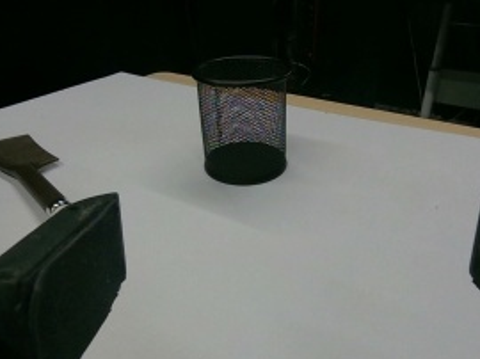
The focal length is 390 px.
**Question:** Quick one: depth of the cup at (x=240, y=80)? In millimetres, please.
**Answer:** 308

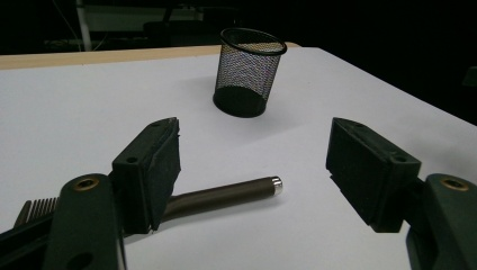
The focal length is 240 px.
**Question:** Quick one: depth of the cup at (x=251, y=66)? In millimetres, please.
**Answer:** 306

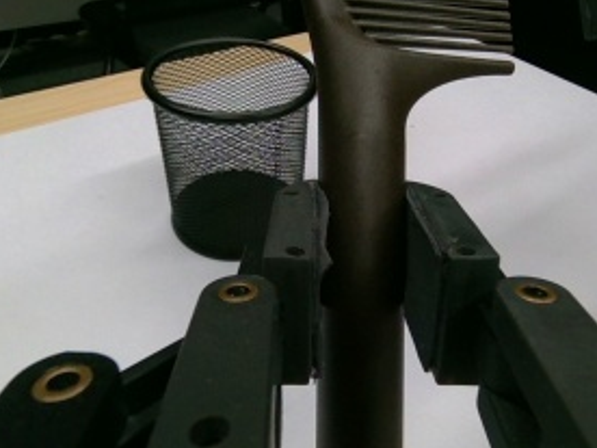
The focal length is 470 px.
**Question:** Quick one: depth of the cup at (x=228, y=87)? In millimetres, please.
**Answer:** 281

